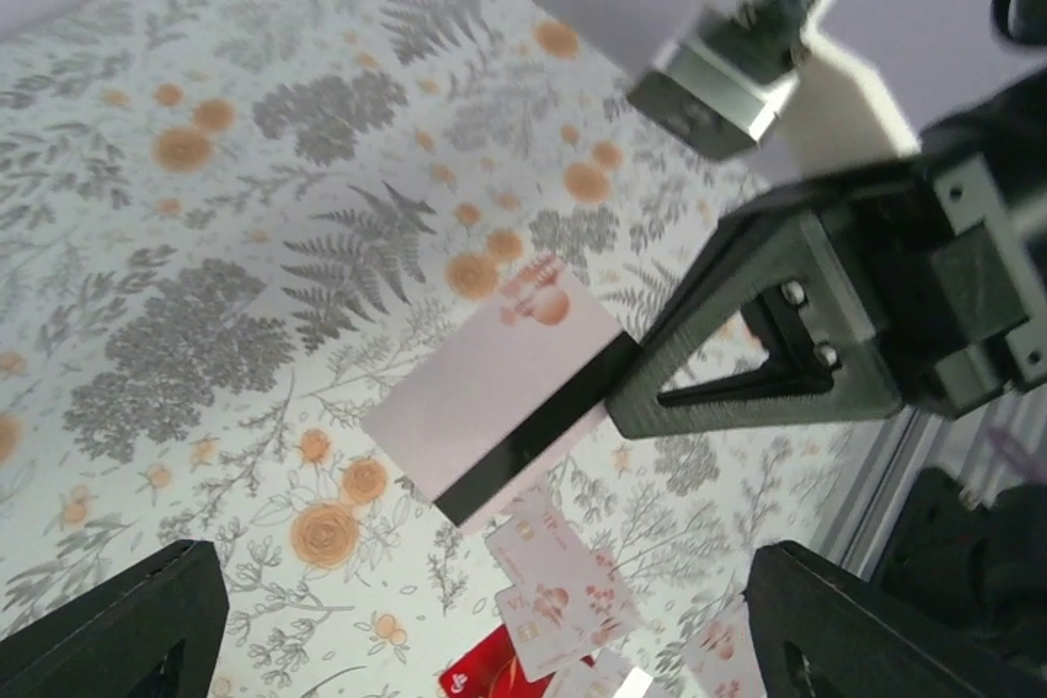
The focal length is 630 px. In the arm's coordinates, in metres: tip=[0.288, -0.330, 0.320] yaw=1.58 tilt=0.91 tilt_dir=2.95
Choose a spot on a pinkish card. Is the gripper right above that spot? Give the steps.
Pinkish card: pixel (493, 407)
Going straight down, the gripper lands at: (362, 628)
Offset right in the image ~ 0.024 m
Offset up in the image ~ 0.060 m
Image right, in the arm's axes = (cos(yaw), sin(yaw)) = (cos(1.58), sin(1.58)) = (-0.009, 1.000)
Image up, in the arm's axes = (-sin(yaw), cos(yaw)) = (-1.000, -0.009)
Move = offset right * image right + offset up * image up = 0.024 * (-0.009, 1.000) + 0.060 * (-1.000, -0.009) = (-0.060, 0.023) m
New position = tip + move = (0.288, -0.330) + (-0.060, 0.023) = (0.228, -0.307) m
Distance to move = sqrt((-0.060)**2 + 0.023**2) = 0.064 m
Lined up (within 0.02 m)? 0.064 >= 0.02, so no
